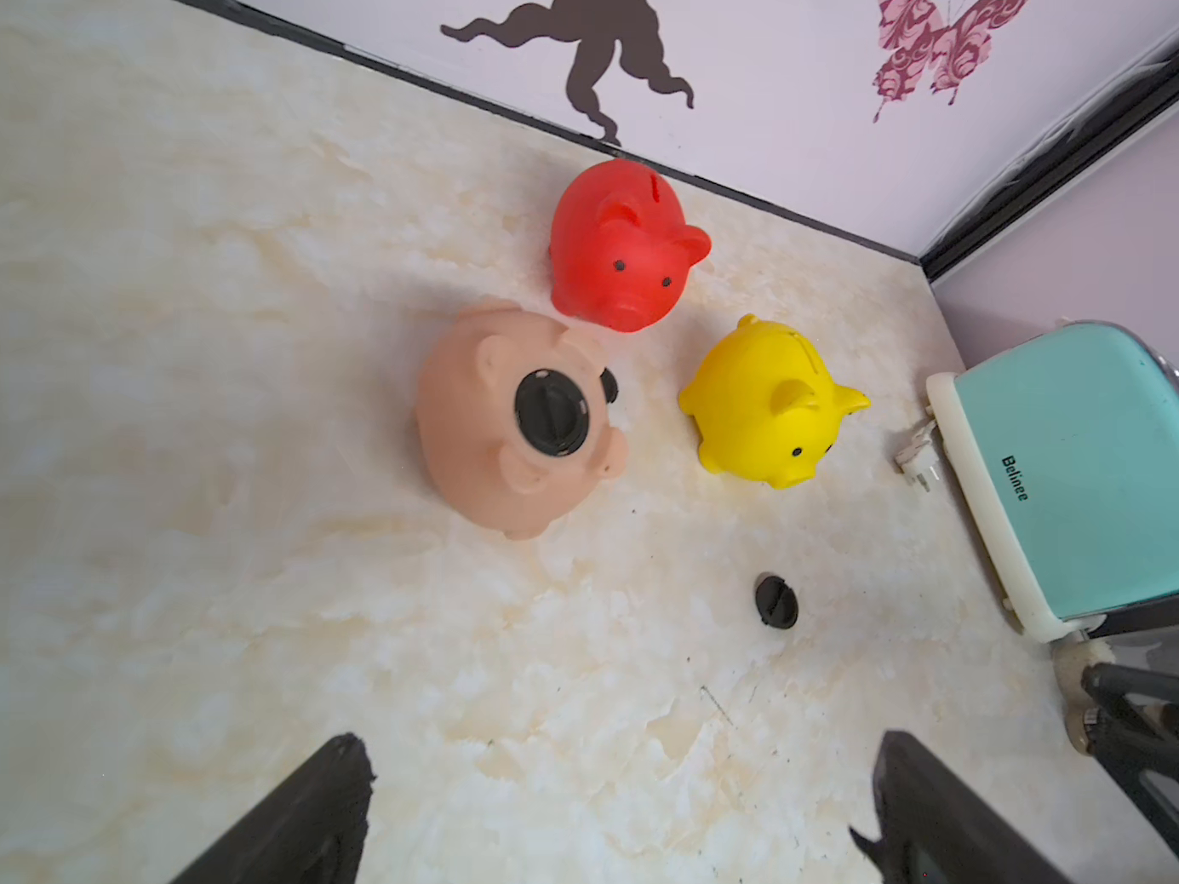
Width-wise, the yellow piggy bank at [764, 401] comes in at 11 centimeters.
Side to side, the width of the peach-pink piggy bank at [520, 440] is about 11 centimeters.
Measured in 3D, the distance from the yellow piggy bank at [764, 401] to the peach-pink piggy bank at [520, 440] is 19 centimeters.
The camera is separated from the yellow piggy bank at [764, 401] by 40 centimeters.
